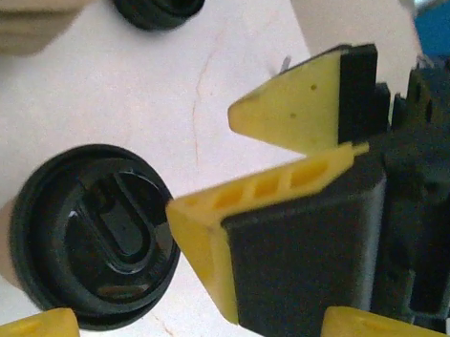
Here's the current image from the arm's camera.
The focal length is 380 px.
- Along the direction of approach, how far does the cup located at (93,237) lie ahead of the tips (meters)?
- 0.067 meters
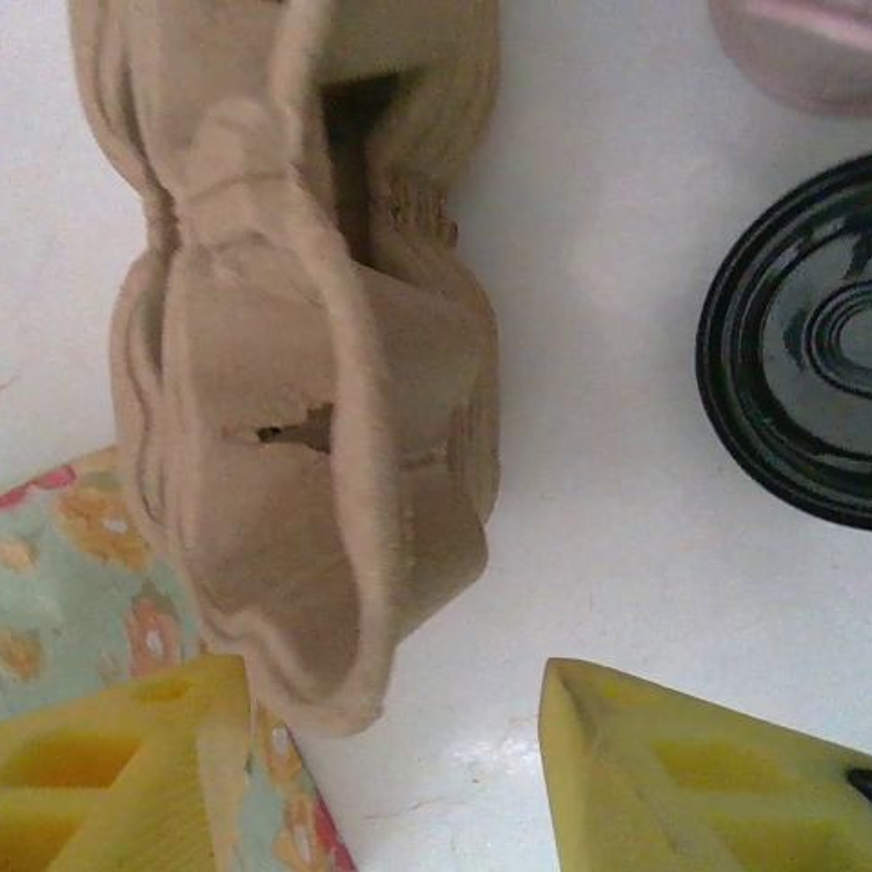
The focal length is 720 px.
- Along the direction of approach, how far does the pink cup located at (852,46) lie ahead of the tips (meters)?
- 0.093 meters
